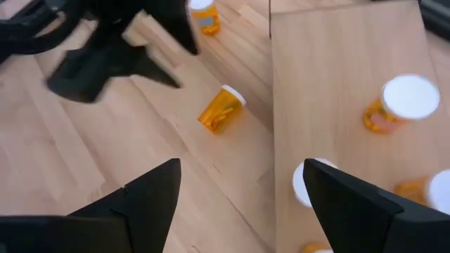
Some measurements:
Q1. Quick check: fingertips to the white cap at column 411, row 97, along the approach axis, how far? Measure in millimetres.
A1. Looks like 113 millimeters.

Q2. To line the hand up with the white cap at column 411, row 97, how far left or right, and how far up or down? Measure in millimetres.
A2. Shift 167 millimeters to the right and 8 millimeters up.

